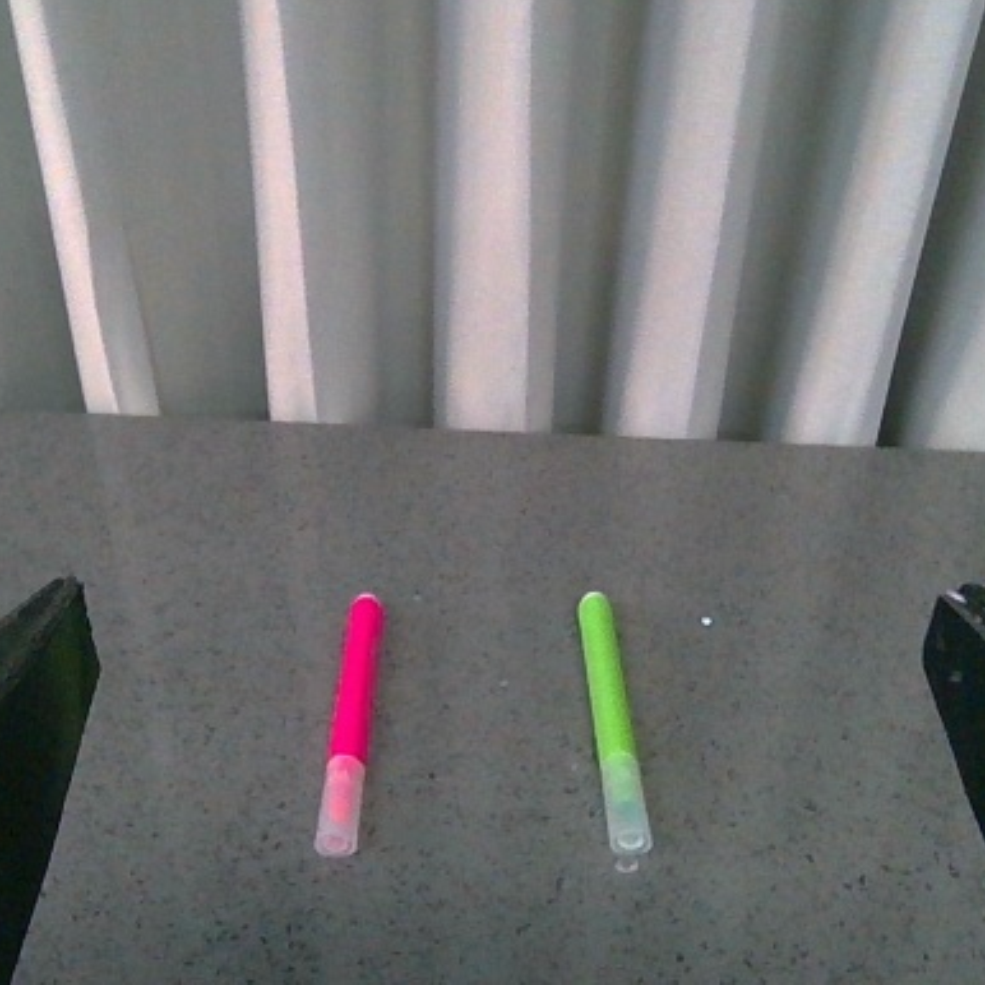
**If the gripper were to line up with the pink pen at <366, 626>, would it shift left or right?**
My answer: left.

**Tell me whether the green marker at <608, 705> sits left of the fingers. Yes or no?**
No

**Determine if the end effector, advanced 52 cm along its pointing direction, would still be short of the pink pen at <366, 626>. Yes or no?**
No

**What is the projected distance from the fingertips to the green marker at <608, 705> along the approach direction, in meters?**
Around 0.229 m to go.

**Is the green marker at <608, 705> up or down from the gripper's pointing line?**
The gripper should go down.

